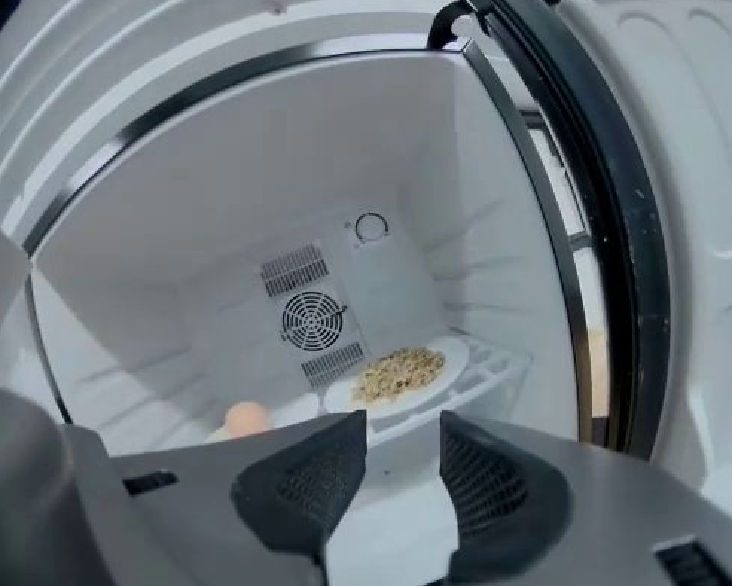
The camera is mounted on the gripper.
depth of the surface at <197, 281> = 29.9 cm
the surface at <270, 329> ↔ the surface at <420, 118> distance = 29.9 cm
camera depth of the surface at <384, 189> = 28.7 cm
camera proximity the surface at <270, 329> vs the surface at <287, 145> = The surface at <287, 145>
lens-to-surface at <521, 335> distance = 15.4 cm
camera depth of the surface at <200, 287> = 30.0 cm
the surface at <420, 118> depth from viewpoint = 15.0 cm
